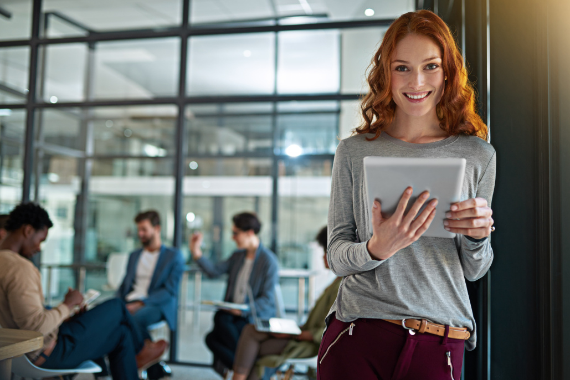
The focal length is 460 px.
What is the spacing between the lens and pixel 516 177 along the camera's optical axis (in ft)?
4.62

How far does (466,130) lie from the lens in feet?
3.73

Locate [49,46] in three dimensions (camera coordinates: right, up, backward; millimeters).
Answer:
(-2583, 1577, -4996)

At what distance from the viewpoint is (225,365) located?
3.50 metres

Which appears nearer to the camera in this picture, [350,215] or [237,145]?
[350,215]

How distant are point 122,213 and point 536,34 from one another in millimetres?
5206

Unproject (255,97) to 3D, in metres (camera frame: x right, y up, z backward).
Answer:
(-0.29, 0.90, -4.50)

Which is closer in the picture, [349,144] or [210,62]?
[349,144]

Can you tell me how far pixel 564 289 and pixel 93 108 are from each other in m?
5.49

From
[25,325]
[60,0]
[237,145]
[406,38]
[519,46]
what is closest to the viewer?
[406,38]

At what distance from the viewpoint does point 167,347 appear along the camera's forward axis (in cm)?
364

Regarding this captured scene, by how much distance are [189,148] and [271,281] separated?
2.66 m

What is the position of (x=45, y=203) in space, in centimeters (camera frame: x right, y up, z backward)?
(-280, -16, -531)

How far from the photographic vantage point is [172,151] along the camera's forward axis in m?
5.83

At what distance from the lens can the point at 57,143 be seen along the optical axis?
5.35 meters

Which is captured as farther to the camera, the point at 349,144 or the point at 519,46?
the point at 519,46

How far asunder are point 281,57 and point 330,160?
4.48 ft

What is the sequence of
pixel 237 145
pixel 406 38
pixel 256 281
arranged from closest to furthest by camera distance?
pixel 406 38 < pixel 256 281 < pixel 237 145

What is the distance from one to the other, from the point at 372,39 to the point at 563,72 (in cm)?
357

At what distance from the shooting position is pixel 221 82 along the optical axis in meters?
5.30

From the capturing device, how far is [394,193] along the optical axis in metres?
0.95

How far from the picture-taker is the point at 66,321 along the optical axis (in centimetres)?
261

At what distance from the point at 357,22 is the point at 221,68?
1678 millimetres
